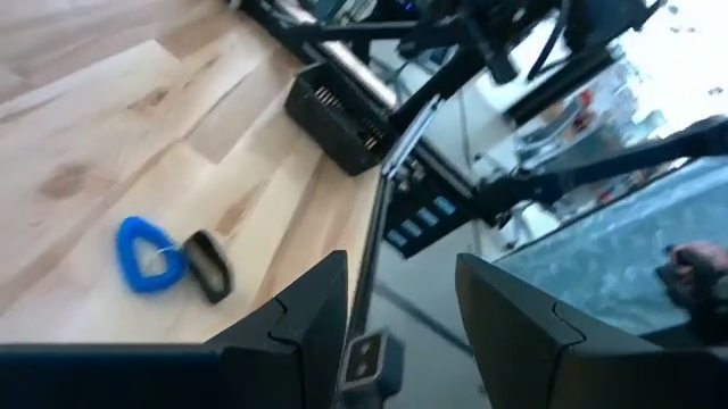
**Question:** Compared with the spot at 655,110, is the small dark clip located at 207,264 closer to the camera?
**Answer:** yes

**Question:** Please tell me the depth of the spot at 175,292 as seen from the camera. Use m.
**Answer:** about 0.263m

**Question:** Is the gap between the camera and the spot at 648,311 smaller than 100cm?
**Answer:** no

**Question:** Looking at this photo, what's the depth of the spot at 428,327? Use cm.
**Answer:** about 181.8cm

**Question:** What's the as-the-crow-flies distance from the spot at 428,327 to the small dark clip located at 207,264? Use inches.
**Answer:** about 66.5in

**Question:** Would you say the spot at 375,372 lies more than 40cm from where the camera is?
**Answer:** no

